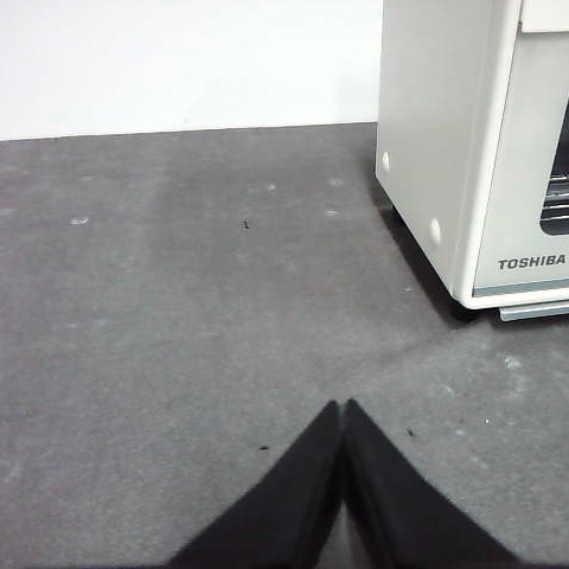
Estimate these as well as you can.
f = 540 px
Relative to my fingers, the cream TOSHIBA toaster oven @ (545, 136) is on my right.
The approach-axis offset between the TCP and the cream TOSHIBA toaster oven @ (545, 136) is 6.6 inches.
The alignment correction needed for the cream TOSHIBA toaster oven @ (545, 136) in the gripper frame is 3.9 inches to the right and 1.8 inches up.
